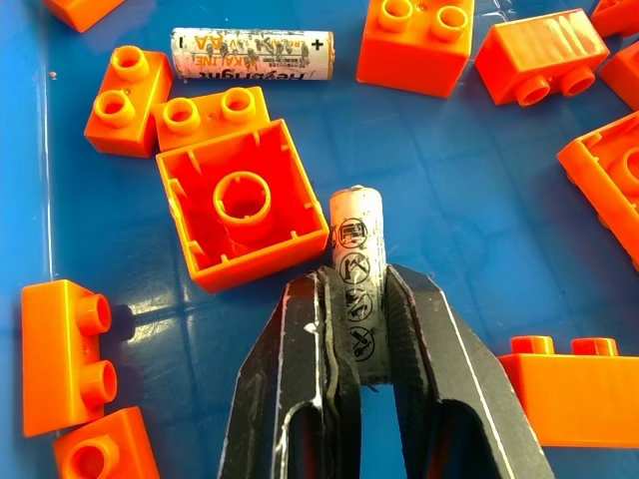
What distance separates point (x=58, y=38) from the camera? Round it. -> about 0.13 metres
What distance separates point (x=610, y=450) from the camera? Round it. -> about 0.10 metres
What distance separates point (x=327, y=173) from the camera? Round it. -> about 0.12 metres
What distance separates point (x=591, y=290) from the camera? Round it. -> about 0.11 metres
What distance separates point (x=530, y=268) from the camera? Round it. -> about 0.11 metres
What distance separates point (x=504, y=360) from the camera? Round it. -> about 0.09 metres
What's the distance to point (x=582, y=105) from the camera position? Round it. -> about 0.13 metres
